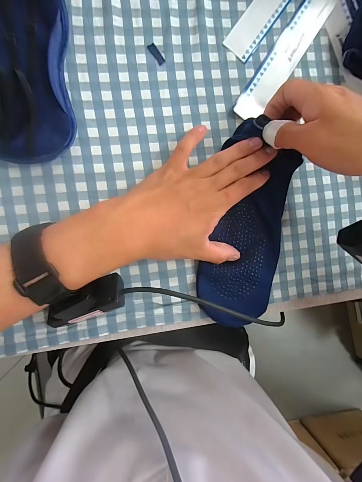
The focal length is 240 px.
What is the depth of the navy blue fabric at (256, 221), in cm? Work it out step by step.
Edges: (265, 118), (216, 322)
Real size: about 23.1 cm
Size in the image = sqrt((265 - 216)^2 + (322 - 118)^2) = 210 px
Distance from the camera = focal length * real size / size in the image = 240 * 23.1 / 210 = 26.4 cm
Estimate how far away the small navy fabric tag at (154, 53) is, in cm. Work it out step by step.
Edges: (149, 44), (163, 64)
Real size: about 2.6 cm
Size in the image = sqrt((163 - 149)^2 + (64 - 44)^2) = 24 px
Distance from the camera = focal length * real size / size in the image = 240 * 2.6 / 24 = 26.0 cm
